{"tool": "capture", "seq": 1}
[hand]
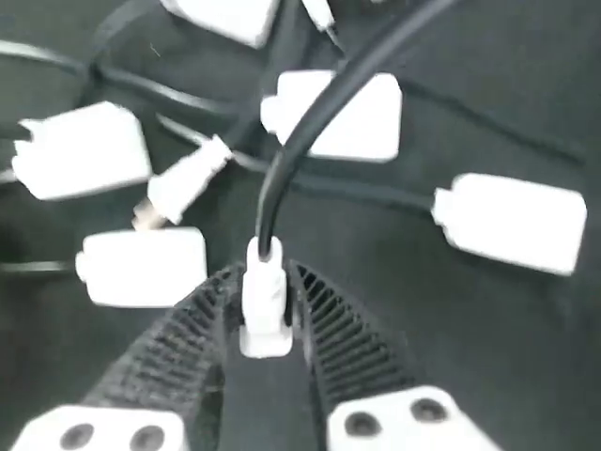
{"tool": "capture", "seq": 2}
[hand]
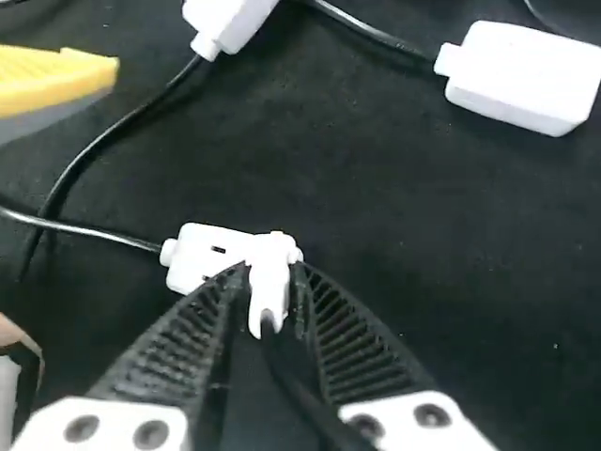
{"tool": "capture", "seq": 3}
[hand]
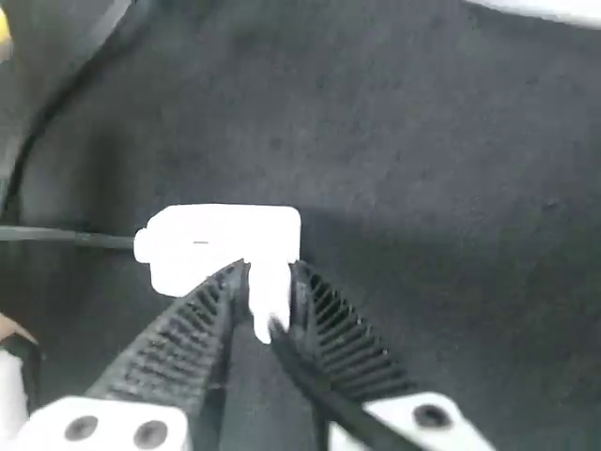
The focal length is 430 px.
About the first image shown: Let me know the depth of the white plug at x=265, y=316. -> Somewhere near 12.0 centimetres.
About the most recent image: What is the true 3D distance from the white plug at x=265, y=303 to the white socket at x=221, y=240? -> ~3.0 centimetres
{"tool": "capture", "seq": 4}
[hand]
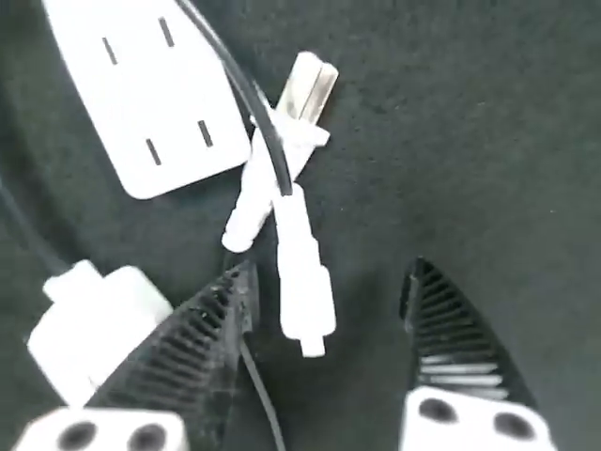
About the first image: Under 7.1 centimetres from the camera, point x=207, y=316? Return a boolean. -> False
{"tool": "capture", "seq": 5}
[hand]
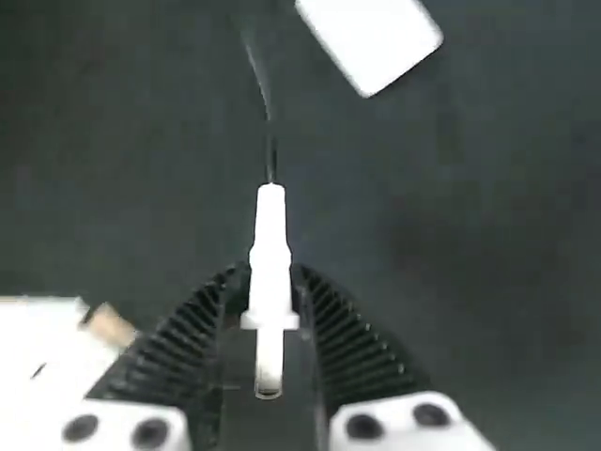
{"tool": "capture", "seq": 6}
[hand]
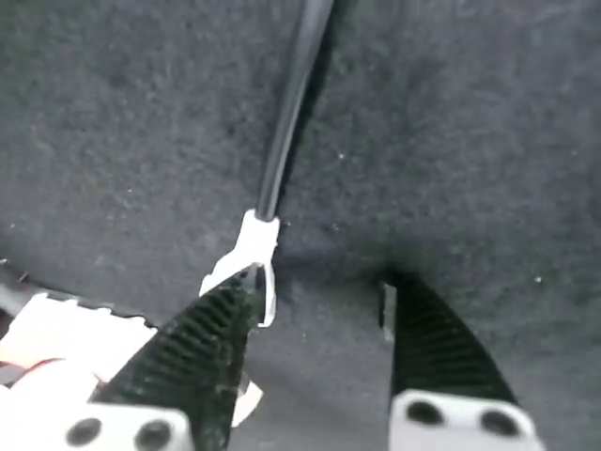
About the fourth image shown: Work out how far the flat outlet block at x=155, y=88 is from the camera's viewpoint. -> Depth: 10.1 centimetres.
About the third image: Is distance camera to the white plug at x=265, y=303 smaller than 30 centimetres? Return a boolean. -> True
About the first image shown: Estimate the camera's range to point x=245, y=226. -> Somewhere near 20.4 centimetres.
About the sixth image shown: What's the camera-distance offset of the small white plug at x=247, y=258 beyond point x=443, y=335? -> The gap is 2.4 centimetres.
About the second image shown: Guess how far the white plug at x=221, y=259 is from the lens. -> It's about 16.9 centimetres away.
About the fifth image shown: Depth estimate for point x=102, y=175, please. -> 21.6 centimetres from the camera.
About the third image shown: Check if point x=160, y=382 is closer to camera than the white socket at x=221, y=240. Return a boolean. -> True
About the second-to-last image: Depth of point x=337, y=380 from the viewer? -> Roughly 8.8 centimetres from the viewpoint.
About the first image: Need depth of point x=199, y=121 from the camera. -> Approximately 20.3 centimetres.
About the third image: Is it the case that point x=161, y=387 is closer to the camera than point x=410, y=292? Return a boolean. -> True
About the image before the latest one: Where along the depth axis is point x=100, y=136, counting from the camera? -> About 20.8 centimetres.
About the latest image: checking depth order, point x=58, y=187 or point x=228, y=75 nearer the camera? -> Point x=228, y=75 is closer to the camera.
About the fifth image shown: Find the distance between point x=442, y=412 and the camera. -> Its depth is about 7.9 centimetres.
